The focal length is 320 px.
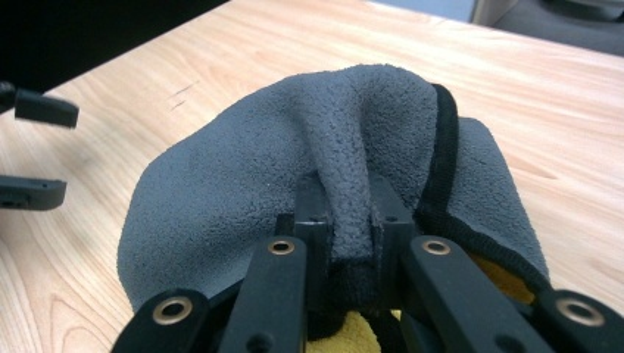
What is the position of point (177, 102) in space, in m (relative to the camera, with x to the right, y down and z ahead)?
(-0.142, -0.080, 0.339)

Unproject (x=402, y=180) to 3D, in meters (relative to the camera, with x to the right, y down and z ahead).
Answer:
(0.033, 0.001, 0.113)

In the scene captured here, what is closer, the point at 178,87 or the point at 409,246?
the point at 409,246

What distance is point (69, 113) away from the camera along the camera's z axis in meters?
0.27

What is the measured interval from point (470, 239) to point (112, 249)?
0.23 meters

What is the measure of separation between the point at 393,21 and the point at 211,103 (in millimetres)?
249

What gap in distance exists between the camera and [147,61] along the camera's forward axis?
405mm

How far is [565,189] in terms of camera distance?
0.718 feet

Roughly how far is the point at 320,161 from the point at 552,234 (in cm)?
18.6

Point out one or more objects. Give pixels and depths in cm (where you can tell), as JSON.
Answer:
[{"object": "yellow cloth", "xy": [353, 331]}, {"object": "grey cloth", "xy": [243, 184], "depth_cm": 10.8}]

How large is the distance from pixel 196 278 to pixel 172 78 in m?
0.33

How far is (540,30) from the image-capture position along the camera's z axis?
4.601ft

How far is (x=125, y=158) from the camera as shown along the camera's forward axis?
29.2 cm

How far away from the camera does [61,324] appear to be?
19.8 centimetres

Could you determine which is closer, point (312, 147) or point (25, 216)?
point (312, 147)

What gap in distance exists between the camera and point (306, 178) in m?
0.10

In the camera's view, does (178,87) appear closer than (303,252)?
No

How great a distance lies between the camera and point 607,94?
0.896 ft
